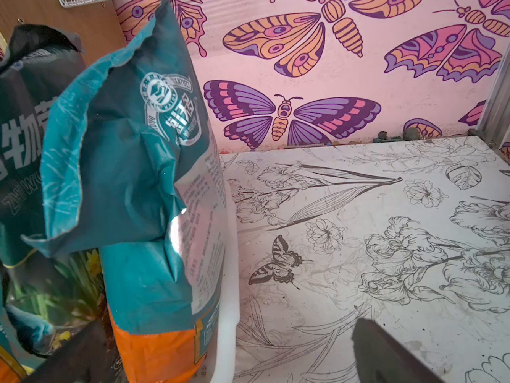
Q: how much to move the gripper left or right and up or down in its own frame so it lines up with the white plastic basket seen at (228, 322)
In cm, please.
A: Left: 0.3cm, down: 9.1cm.
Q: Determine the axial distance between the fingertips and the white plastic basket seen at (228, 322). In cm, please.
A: Approx. 7.7cm.
